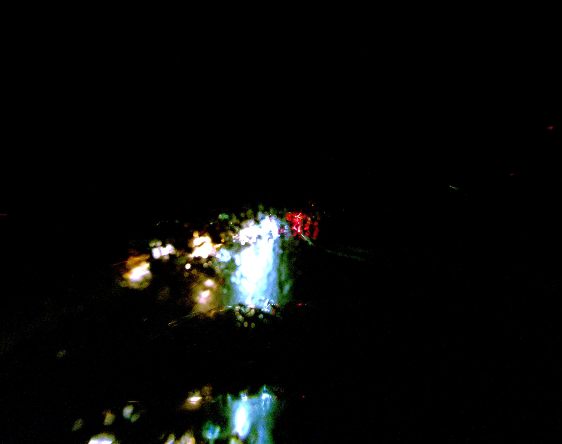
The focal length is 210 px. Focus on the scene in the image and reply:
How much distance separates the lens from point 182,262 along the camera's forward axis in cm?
637

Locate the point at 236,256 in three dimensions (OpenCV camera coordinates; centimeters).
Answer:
(-219, 159, 941)

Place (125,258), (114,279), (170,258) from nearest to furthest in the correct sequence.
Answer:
(114,279), (125,258), (170,258)

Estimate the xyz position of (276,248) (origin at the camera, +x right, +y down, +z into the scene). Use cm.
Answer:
(-48, 166, 1281)

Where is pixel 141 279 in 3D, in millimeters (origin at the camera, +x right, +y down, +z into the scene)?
(-2546, 1034, 3731)

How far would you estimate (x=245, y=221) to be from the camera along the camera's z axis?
14.6 meters

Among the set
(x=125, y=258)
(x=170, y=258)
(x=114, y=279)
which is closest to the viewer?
(x=114, y=279)

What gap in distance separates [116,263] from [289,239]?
10.2 m

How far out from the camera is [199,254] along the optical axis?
669 centimetres

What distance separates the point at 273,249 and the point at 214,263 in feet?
15.3

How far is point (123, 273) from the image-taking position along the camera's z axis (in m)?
3.34

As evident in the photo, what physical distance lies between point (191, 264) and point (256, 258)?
117 inches

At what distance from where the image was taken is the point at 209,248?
687 centimetres

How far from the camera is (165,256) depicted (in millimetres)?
6333

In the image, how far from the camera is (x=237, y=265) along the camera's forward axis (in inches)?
299

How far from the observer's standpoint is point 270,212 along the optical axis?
1302 centimetres

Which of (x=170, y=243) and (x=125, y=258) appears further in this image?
(x=170, y=243)

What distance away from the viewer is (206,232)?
912 centimetres

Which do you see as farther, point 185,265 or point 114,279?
point 185,265

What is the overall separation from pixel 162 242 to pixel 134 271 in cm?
292

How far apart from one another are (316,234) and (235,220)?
32139 millimetres

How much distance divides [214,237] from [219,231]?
82cm
